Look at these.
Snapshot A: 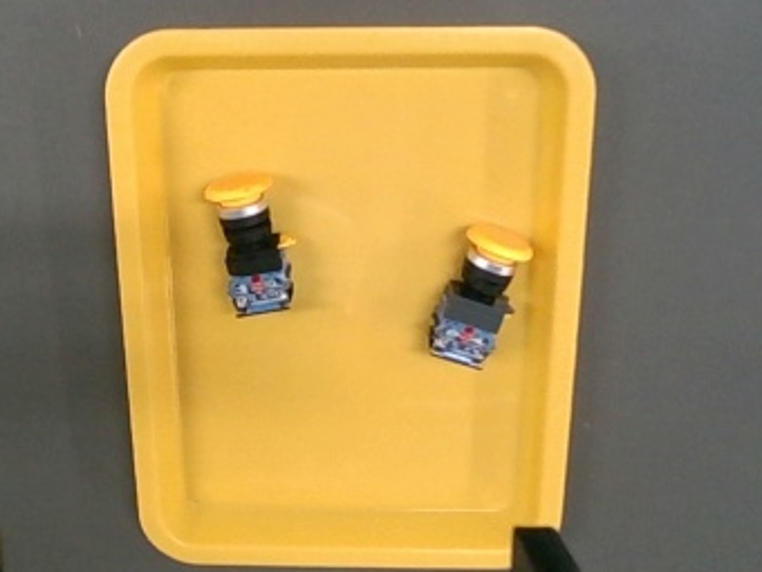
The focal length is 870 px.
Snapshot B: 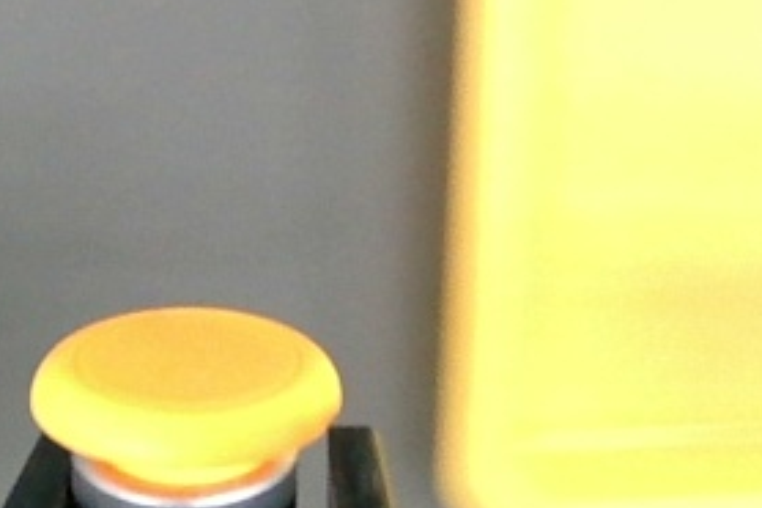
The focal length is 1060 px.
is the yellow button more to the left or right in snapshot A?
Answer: Right.
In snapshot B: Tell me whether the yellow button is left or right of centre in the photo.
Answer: Left.
